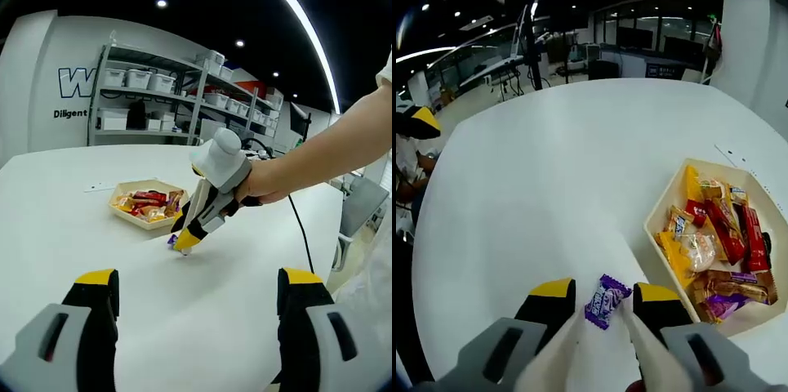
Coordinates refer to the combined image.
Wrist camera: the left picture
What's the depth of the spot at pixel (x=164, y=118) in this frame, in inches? 98.4 in
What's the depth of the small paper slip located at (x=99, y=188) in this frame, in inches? 18.0 in
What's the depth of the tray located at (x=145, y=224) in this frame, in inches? 12.6 in
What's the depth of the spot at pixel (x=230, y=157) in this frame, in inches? 8.7 in
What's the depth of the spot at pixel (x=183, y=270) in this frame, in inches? 10.8 in
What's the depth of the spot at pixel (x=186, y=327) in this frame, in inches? 7.1 in
